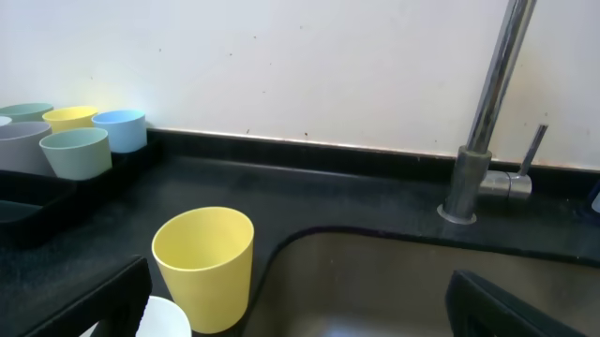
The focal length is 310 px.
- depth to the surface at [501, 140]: 47.0 centimetres
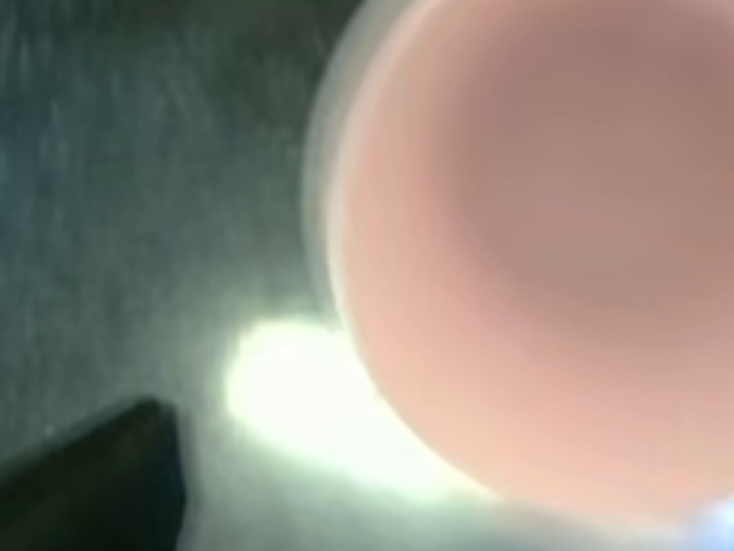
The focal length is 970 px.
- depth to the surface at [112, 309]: 22.2 centimetres
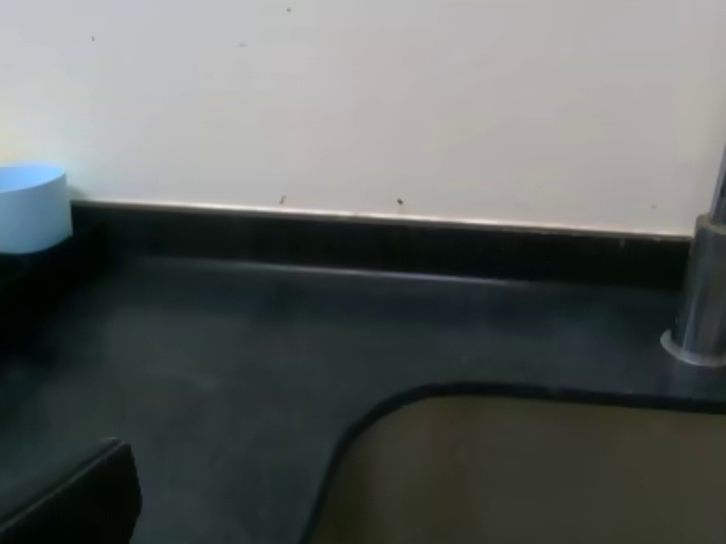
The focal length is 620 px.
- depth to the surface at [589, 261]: 48.6 centimetres
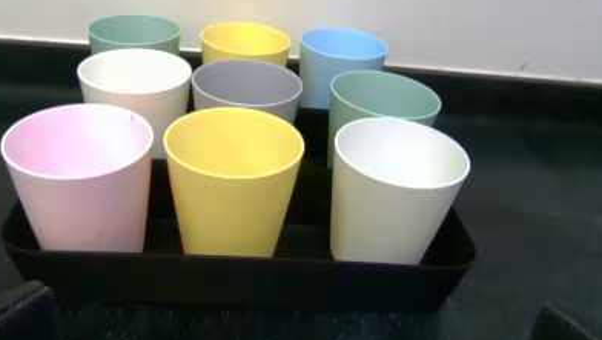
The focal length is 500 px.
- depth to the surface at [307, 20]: 47.6 centimetres
